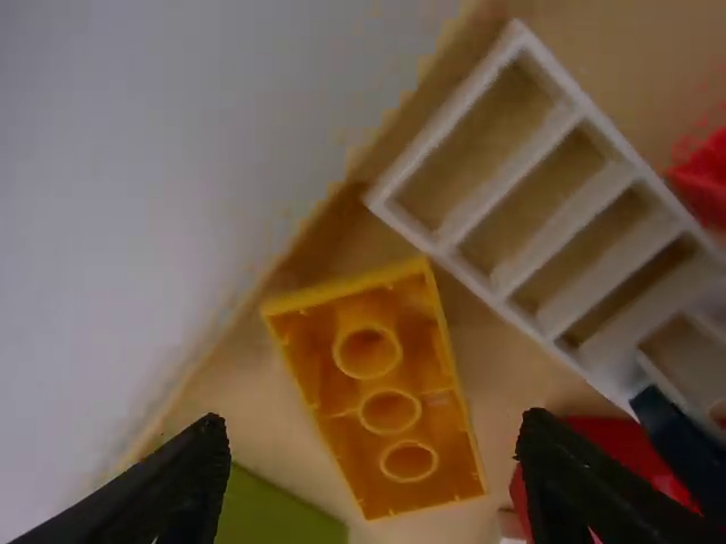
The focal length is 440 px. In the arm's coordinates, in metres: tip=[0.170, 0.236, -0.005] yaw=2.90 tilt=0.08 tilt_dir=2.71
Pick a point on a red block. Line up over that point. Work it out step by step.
Red block: at (631, 445)
Going straight down, the gripper lands at: (374, 427)
Offset right in the picture ≈ 0.074 m
Offset up in the picture ≈ -0.026 m
Picture right, in the arm's axes = (cos(yaw), sin(yaw)) = (cos(2.90), sin(2.90)) = (-0.971, 0.239)
Picture up, in the arm's axes = (-sin(yaw), cos(yaw)) = (-0.239, -0.971)
Move = offset right × picture right + offset up × picture up = 0.074 × (-0.971, 0.239) + (-0.026) × (-0.239, -0.971) = (-0.066, 0.043) m
Goal = tip + move = (0.170, 0.236) + (-0.066, 0.043) = (0.104, 0.279) m
Distance to move = √((-0.066)² + 0.043²) = 0.079 m
Lined up already (within 0.02 m)? 0.079 ≥ 0.02, so no
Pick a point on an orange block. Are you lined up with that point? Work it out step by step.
Orange block: at (399, 391)
Going straight down, the gripper lands at: (374, 427)
Offset right in the picture ≈ 0.006 m
Offset up in the picture ≈ 0.009 m
Picture right, in the arm's axes = (cos(yaw), sin(yaw)) = (cos(2.90), sin(2.90)) = (-0.971, 0.239)
Picture up, in the arm's axes = (-sin(yaw), cos(yaw)) = (-0.239, -0.971)
Move = offset right × picture right + offset up × picture up = 0.006 × (-0.971, 0.239) + 0.009 × (-0.239, -0.971) = (-0.008, -0.007) m
Goal = tip + move = (0.170, 0.236) + (-0.008, -0.007) = (0.162, 0.229) m
Distance to move = √((-0.008)² + (-0.007)²) = 0.011 m
Lined up (within 0.02 m)? 0.011 < 0.02, so yes
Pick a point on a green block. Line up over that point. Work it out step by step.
Green block: at (273, 511)
Going straight down, the gripper lands at: (374, 427)
Offset right in the picture ≈ -0.030 m
Offset up in the picture ≈ -0.052 m
Picture right, in the arm's axes = (cos(yaw), sin(yaw)) = (cos(2.90), sin(2.90)) = (-0.971, 0.239)
Picture up, in the arm's axes = (-sin(yaw), cos(yaw)) = (-0.239, -0.971)
Move = offset right × picture right + offset up × picture up = -0.030 × (-0.971, 0.239) + (-0.052) × (-0.239, -0.971) = (0.042, 0.043) m
Goal = tip + move = (0.170, 0.236) + (0.042, 0.043) = (0.212, 0.279) m
Distance to move = √(0.042² + 0.043²) = 0.060 m
Lined up already (within 0.02 m)? 0.060 ≥ 0.02, so no
